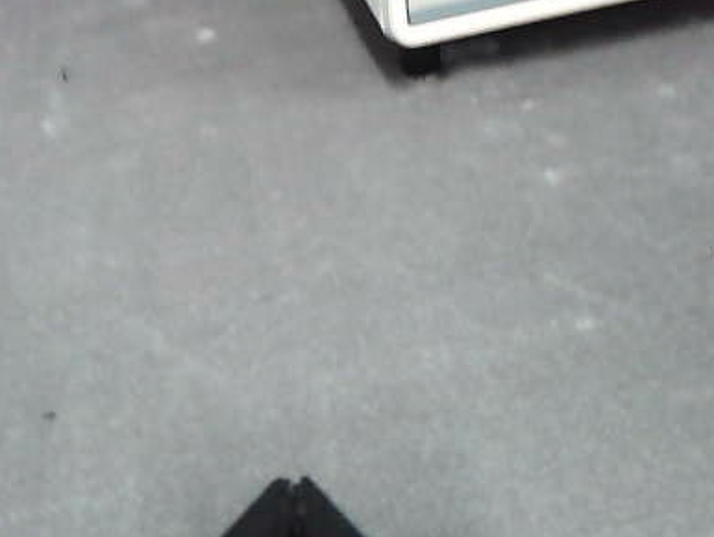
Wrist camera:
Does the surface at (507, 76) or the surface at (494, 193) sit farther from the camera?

surface at (507, 76)

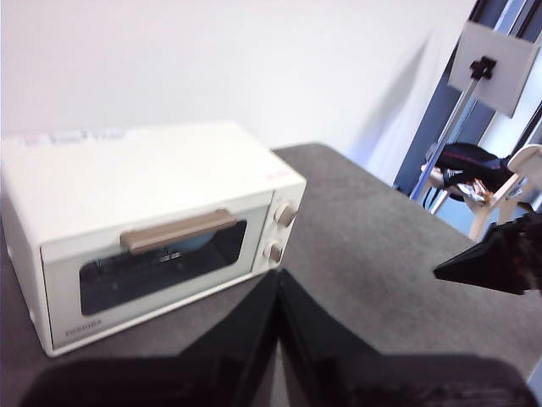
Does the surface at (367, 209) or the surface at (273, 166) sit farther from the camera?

surface at (367, 209)

